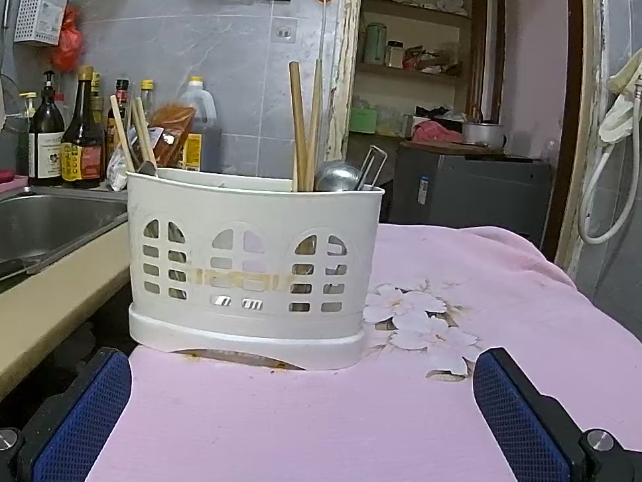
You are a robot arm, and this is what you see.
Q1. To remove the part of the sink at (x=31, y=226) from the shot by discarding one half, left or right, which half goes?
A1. Left.

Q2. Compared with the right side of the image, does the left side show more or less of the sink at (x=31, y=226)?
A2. More.

